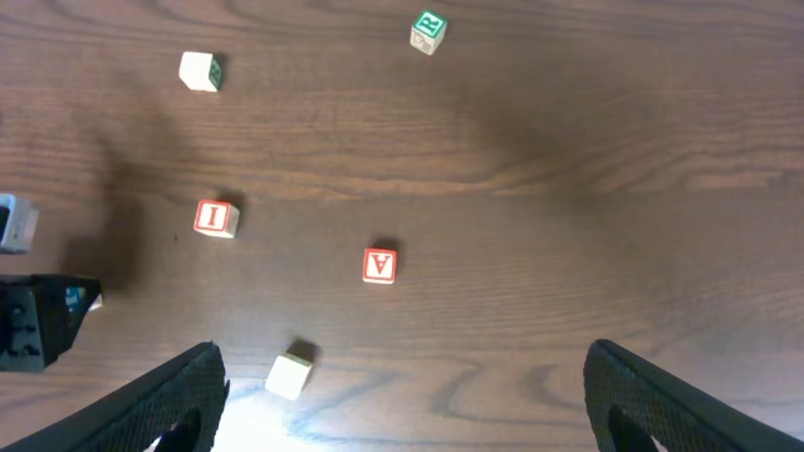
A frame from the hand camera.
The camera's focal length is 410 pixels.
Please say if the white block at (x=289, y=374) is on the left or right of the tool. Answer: left
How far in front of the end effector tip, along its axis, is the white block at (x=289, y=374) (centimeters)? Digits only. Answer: 20.8
